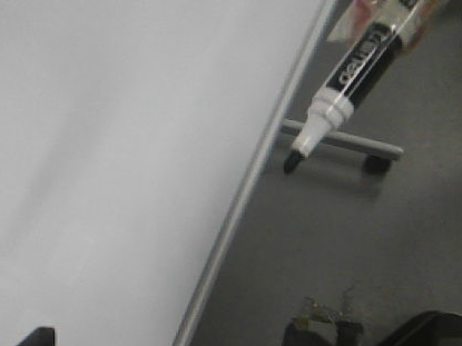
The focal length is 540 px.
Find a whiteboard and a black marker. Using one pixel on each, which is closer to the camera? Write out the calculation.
Whiteboard: pixel (43, 164), depth ≈ 35.1 cm
Black marker: pixel (400, 19), depth ≈ 19.6 cm
Compare the depths: 19.6 < 35.1
Answer: black marker
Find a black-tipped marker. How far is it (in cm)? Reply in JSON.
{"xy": [295, 156], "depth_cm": 20.0}
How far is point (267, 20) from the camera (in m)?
0.498
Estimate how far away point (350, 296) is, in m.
1.152
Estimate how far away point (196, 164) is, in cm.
45.0
